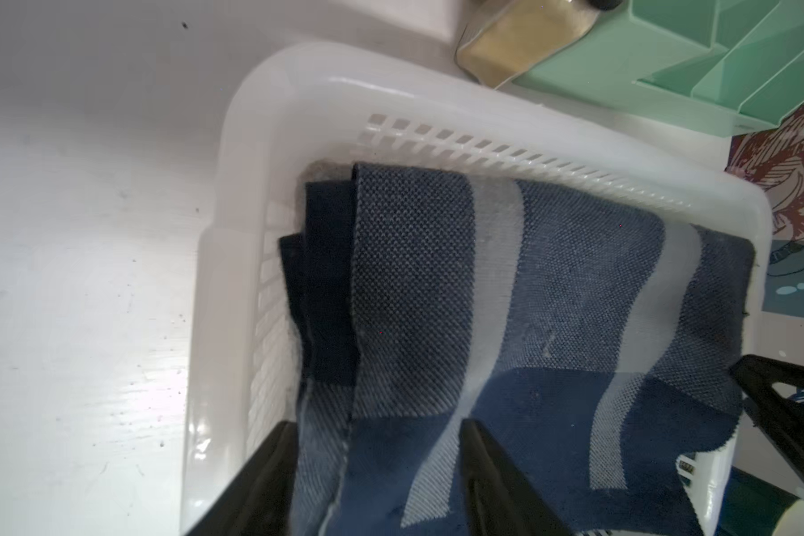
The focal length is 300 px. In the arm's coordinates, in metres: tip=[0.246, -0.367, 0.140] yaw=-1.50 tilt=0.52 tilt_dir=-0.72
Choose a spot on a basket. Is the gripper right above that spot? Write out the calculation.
Basket: pixel (336, 102)
Where the gripper would land: (313, 318)
Offset right in the picture ≈ -0.007 m, after correcting for the viewing angle (in raw pixels, the point is right of the landing spot)
Offset up in the picture ≈ 0.101 m
Picture right, in the arm's axes = (cos(yaw), sin(yaw)) = (cos(-1.50), sin(-1.50)) = (0.071, -0.997)
Picture up, in the arm's axes = (-sin(yaw), cos(yaw)) = (0.997, 0.071)
Move = offset right × picture right + offset up × picture up = -0.007 × (0.071, -0.997) + 0.101 × (0.997, 0.071) = (0.100, 0.014) m
Goal = tip + move = (0.246, -0.367) + (0.100, 0.014) = (0.346, -0.353) m
Length of the move = √(0.100² + 0.014²) = 0.101 m
Lined up (within 0.02 m)? 0.101 ≥ 0.02, so no
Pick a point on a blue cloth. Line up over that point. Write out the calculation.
Blue cloth: pixel (547, 313)
Where the gripper would land: (313, 318)
Offset right in the picture ≈ 0.106 m
Offset up in the picture ≈ 0.017 m
Picture right, in the arm's axes = (cos(yaw), sin(yaw)) = (cos(-1.50), sin(-1.50)) = (0.071, -0.997)
Picture up, in the arm's axes = (-sin(yaw), cos(yaw)) = (0.997, 0.071)
Move = offset right × picture right + offset up × picture up = 0.106 × (0.071, -0.997) + 0.017 × (0.997, 0.071) = (0.024, -0.104) m
Goal = tip + move = (0.246, -0.367) + (0.024, -0.104) = (0.270, -0.471) m
Length of the move = √(0.024² + (-0.104)²) = 0.107 m
Lined up before moving (within 0.02 m)? 0.107 ≥ 0.02, so no
